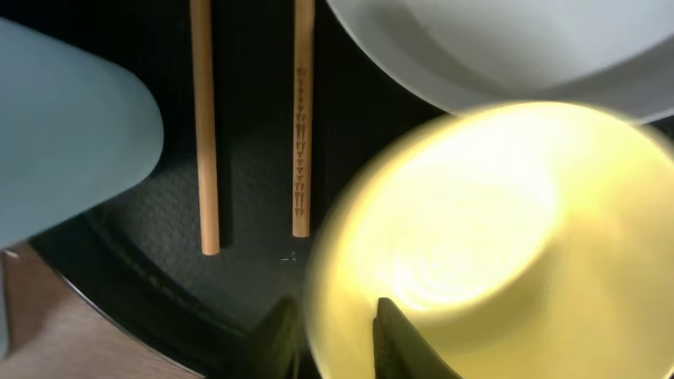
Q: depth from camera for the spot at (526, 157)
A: 12.9 centimetres
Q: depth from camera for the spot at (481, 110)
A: 12.8 centimetres
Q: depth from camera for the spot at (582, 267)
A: 13.2 centimetres
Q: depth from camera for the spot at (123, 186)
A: 14.1 centimetres
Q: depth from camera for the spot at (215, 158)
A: 15.6 centimetres
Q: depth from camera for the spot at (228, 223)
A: 16.3 centimetres
